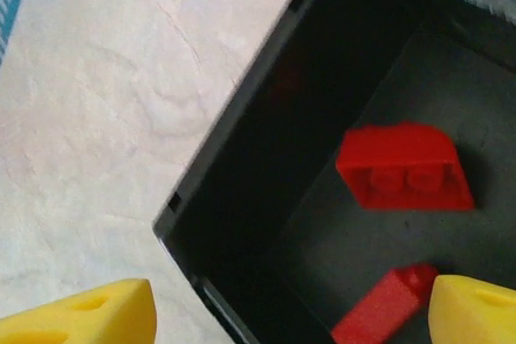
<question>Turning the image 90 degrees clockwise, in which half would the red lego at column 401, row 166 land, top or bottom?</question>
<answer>bottom</answer>
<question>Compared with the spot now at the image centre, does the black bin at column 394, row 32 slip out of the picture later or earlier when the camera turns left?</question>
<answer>earlier</answer>
